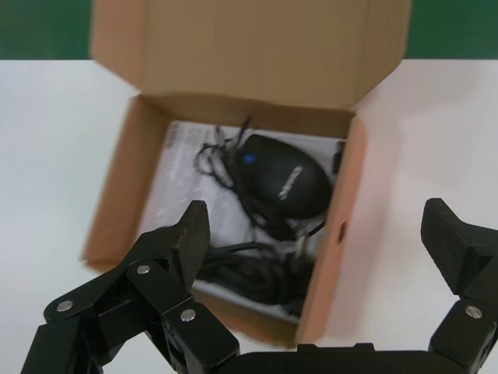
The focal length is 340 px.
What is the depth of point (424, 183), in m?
0.277
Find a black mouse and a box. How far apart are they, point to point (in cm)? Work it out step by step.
Black mouse: at (284, 178), depth: about 29.0 cm
Box: at (279, 61), depth: about 27.9 cm
Difference across the image: about 9.6 cm
Depth difference = 29.0 - 27.9 = 1.1 cm
Total distance = sqrt(difference across the image^2 + depth difference^2) = sqrt(9.6^2 + 1.1^2) = 9.7 cm
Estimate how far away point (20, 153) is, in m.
0.469
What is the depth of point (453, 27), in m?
0.328
